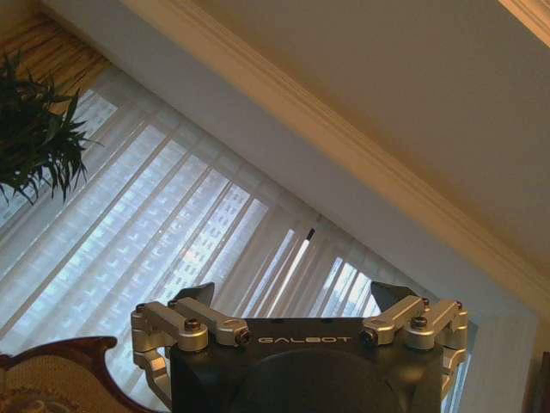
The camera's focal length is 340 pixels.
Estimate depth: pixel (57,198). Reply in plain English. Close to 212 cm.
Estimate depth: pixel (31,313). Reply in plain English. Close to 193 cm.
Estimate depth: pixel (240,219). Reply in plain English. Close to 250 cm.
